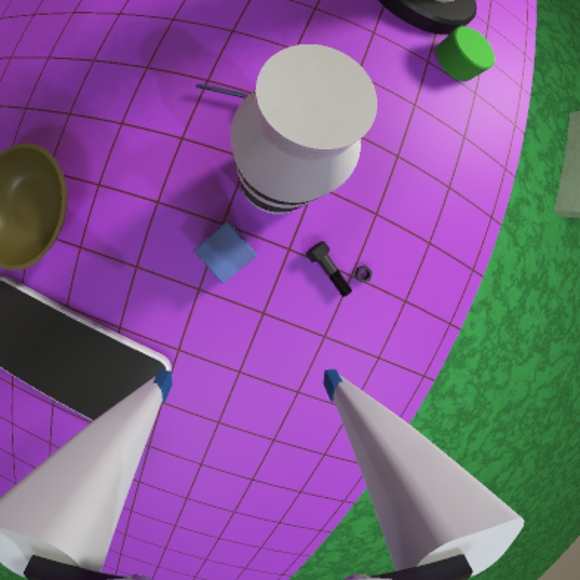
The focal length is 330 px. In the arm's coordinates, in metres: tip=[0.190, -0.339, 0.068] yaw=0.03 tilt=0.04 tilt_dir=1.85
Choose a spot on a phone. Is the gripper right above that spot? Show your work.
Phone: at (64, 351)
Going straight down, the gripper lands at: (248, 325)
Error right in the image ~ -0.132 m
Error up in the image ~ -0.016 m
Image right, in the arm's axes = (cos(yaw), sin(yaw)) = (cos(0.03), sin(0.03)) = (1.000, 0.030)
Image up, in the arm's axes = (-sin(yaw), cos(yaw)) = (-0.030, 1.000)
Move = error right * image right + error up * image up = -0.132 * (1.000, 0.030) + (-0.016) * (-0.030, 1.000) = (-0.132, -0.020) m
Goal = tip + move = (0.190, -0.339) + (-0.132, -0.020) = (0.058, -0.359) m
Distance to move = sqrt((-0.132)**2 + (-0.020)**2) = 0.134 m
Lined up (within 0.02 m)? 0.134 >= 0.02, so no
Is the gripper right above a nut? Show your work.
Nut: at (358, 272)
Going straight down, the gripper lands at: (248, 325)
Error right in the image ~ 0.070 m
Error up in the image ~ 0.035 m
Image right, in the arm's axes = (cos(yaw), sin(yaw)) = (cos(0.03), sin(0.03)) = (1.000, 0.030)
Image up, in the arm's axes = (-sin(yaw), cos(yaw)) = (-0.030, 1.000)
Move = error right * image right + error up * image up = 0.070 * (1.000, 0.030) + 0.035 * (-0.030, 1.000) = (0.069, 0.037) m
Goal = tip + move = (0.190, -0.339) + (0.069, 0.037) = (0.259, -0.302) m
Distance to move = sqrt(0.069**2 + 0.037**2) = 0.078 m
Lined up (within 0.02 m)? 0.078 >= 0.02, so no
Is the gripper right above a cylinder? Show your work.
Cylinder: at (465, 54)
Going straight down, the gripper lands at: (248, 325)
Error right in the image ~ 0.144 m
Error up in the image ~ 0.193 m
Image right, in the arm's axes = (cos(yaw), sin(yaw)) = (cos(0.03), sin(0.03)) = (1.000, 0.030)
Image up, in the arm's axes = (-sin(yaw), cos(yaw)) = (-0.030, 1.000)
Move = error right * image right + error up * image up = 0.144 * (1.000, 0.030) + 0.193 * (-0.030, 1.000) = (0.138, 0.197) m
Goal = tip + move = (0.190, -0.339) + (0.138, 0.197) = (0.328, -0.142) m
Distance to move = sqrt(0.138**2 + 0.197**2) = 0.241 m
Lined up (within 0.02 m)? 0.241 >= 0.02, so no
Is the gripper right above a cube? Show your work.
Cube: at (225, 252)
Going straight down, the gripper lands at: (248, 325)
Error right in the image ~ -0.012 m
Error up in the image ~ 0.048 m
Image right, in the arm's axes = (cos(yaw), sin(yaw)) = (cos(0.03), sin(0.03)) = (1.000, 0.030)
Image up, in the arm's axes = (-sin(yaw), cos(yaw)) = (-0.030, 1.000)
Move = error right * image right + error up * image up = -0.012 * (1.000, 0.030) + 0.048 * (-0.030, 1.000) = (-0.013, 0.048) m
Goal = tip + move = (0.190, -0.339) + (-0.013, 0.048) = (0.177, -0.291) m
Distance to move = sqrt((-0.013)**2 + 0.048**2) = 0.050 m
Lined up (within 0.02 m)? 0.050 >= 0.02, so no
